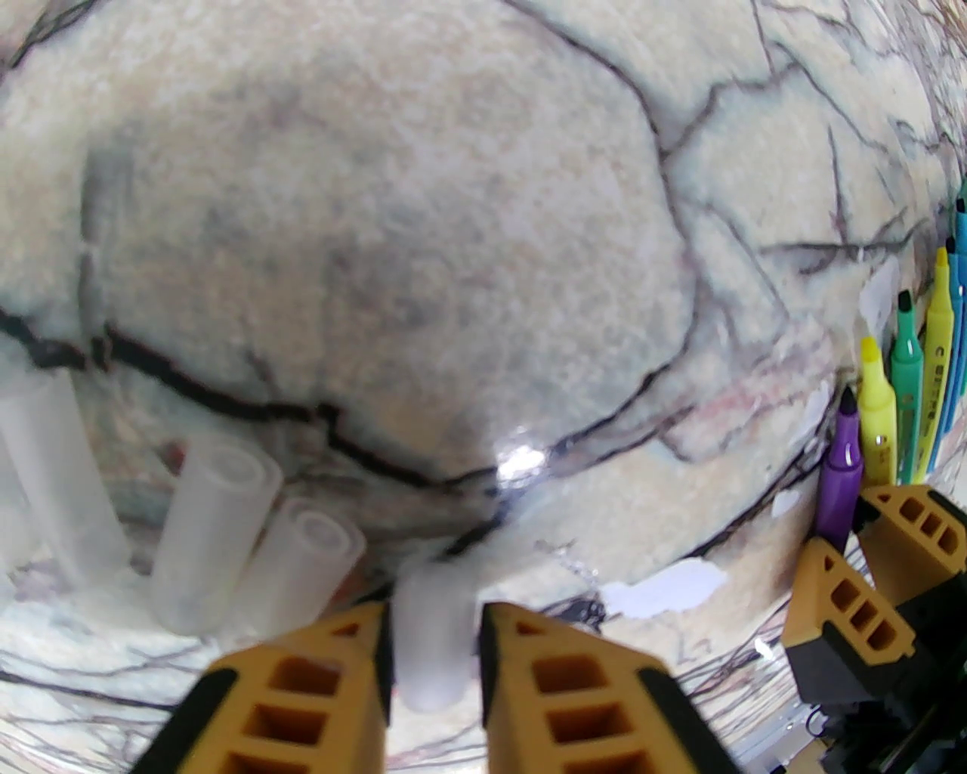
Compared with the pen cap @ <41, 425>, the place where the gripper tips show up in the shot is lower.
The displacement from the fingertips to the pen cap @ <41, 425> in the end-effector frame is 0.063 metres left, 0.045 metres up and 0.005 metres back.
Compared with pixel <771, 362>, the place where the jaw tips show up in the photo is lower.
